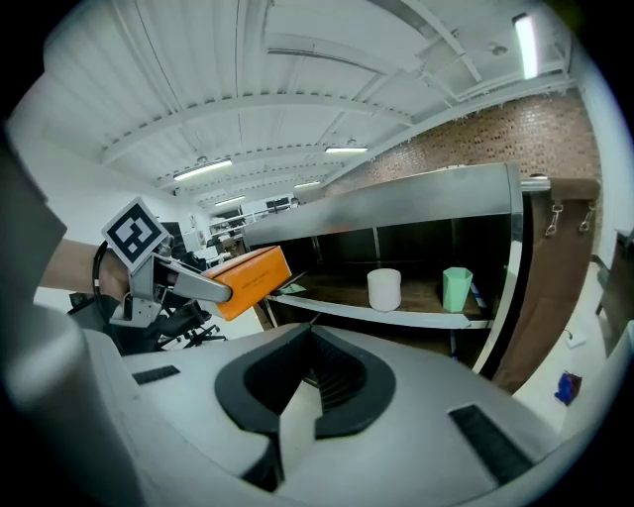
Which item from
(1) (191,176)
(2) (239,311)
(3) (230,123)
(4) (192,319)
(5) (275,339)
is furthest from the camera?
(1) (191,176)

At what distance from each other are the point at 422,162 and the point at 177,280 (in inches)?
160.98

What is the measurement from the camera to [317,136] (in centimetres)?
286.5

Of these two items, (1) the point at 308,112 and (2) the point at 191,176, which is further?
(2) the point at 191,176

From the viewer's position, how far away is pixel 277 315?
63.8 centimetres

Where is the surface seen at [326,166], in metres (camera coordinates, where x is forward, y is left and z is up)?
(4.706, -0.394, 2.906)

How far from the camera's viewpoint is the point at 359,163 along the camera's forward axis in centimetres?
415.3

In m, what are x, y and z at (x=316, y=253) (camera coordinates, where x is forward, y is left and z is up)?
(0.913, -0.010, -0.014)

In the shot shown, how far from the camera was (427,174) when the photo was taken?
0.628ft

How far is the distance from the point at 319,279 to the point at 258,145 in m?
3.331

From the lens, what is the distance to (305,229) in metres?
0.362

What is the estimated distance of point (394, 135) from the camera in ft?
9.797

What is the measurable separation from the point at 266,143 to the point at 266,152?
0.310 metres

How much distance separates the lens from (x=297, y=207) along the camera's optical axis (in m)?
0.355

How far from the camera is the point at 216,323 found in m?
1.756

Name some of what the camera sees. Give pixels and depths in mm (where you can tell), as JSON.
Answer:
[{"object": "white cup", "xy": [385, 290], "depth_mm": 339}, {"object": "green cup", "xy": [457, 288]}]

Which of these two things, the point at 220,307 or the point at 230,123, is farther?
the point at 230,123

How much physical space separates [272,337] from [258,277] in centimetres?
17.3
